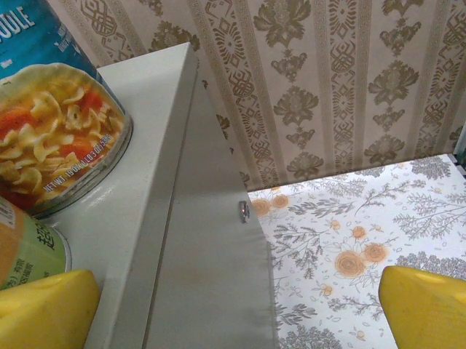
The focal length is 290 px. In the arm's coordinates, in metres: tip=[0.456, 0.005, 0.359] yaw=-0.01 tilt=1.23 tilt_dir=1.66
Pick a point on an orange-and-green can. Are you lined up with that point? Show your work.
Orange-and-green can: at (25, 248)
Where the gripper would land if it went straight down: below the image
Offset right in the image ≈ -0.063 m
Offset up in the image ≈ 0.007 m
Image right, in the arm's axes = (cos(yaw), sin(yaw)) = (cos(-0.01), sin(-0.01)) = (1.000, -0.010)
Image up, in the arm's axes = (-sin(yaw), cos(yaw)) = (0.010, 1.000)
Move = offset right × image right + offset up × image up = -0.063 × (1.000, -0.010) + 0.007 × (0.010, 1.000) = (-0.063, 0.008) m
New position = tip + move = (0.456, 0.005) + (-0.063, 0.008) = (0.393, 0.013) m
Distance to move = √((-0.063)² + 0.008²) = 0.064 m
Lined up (within 0.02 m)? 0.064 ≥ 0.02, so no
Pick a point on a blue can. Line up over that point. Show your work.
Blue can: at (51, 139)
Where the gripper would land if it went straight down: below the image
Offset right in the image ≈ -0.064 m
Offset up in the image ≈ 0.049 m
Image right, in the arm's axes = (cos(yaw), sin(yaw)) = (cos(-0.01), sin(-0.01)) = (1.000, -0.010)
Image up, in the arm's axes = (-sin(yaw), cos(yaw)) = (0.010, 1.000)
Move = offset right × image right + offset up × image up = -0.064 × (1.000, -0.010) + 0.049 × (0.010, 1.000) = (-0.064, 0.050) m
New position = tip + move = (0.456, 0.005) + (-0.064, 0.050) = (0.392, 0.055) m
Distance to move = √((-0.064)² + 0.050²) = 0.081 m
Lined up before the move (within 0.02 m)? 0.081 ≥ 0.02, so no
